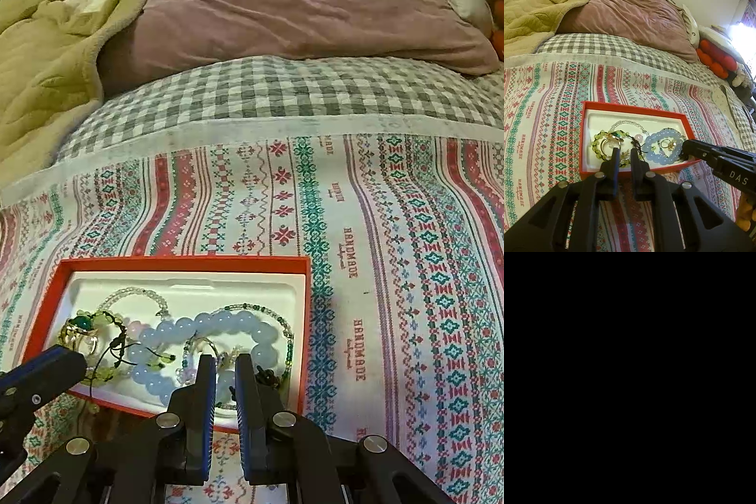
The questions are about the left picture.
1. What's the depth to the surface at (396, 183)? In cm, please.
25.3
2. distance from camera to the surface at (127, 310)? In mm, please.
177
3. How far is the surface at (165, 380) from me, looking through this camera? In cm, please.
14.2
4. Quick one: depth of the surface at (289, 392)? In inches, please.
5.1
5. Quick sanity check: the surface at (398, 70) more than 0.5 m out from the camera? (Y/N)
N
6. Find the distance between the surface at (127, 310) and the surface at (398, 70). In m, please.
0.456
